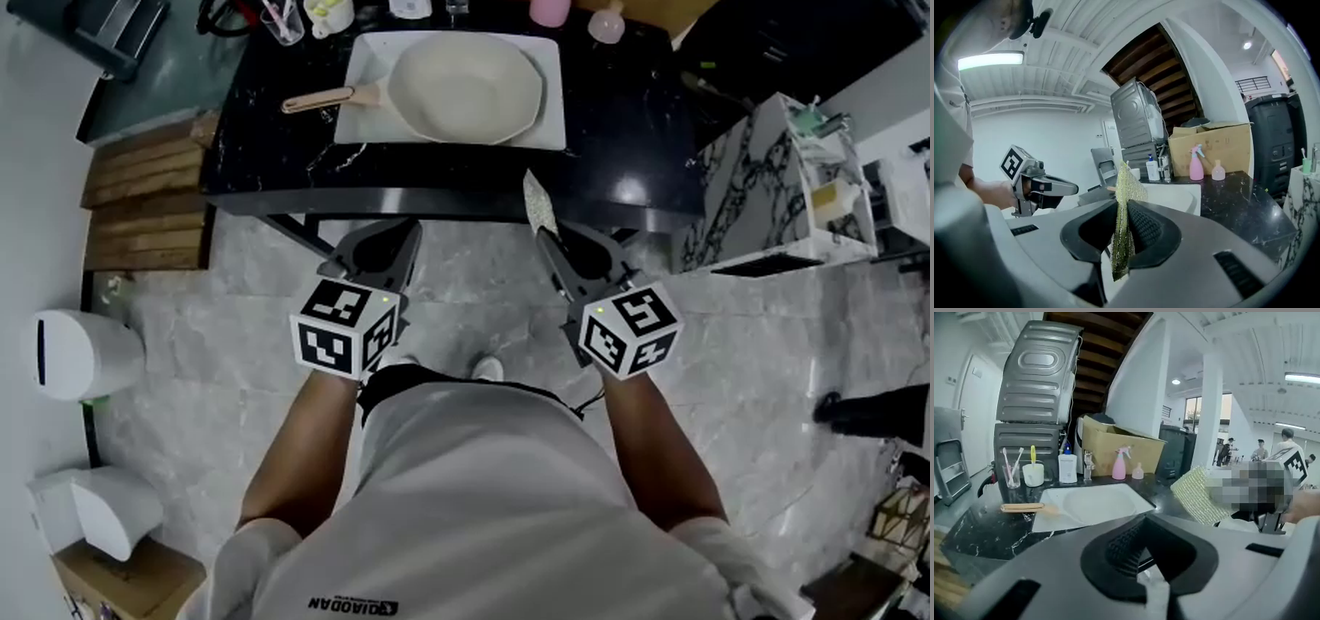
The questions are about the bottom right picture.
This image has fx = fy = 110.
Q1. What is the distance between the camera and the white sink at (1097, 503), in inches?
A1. Maybe 18.4 inches.

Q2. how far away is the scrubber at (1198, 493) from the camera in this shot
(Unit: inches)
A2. The depth is 7.3 inches.

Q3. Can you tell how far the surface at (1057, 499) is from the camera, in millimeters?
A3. It's 525 millimeters away.

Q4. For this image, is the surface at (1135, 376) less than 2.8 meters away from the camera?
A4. Yes

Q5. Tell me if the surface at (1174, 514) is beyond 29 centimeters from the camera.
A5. Yes

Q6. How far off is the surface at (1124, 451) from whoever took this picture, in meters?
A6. It's roughly 0.695 meters from the lens.

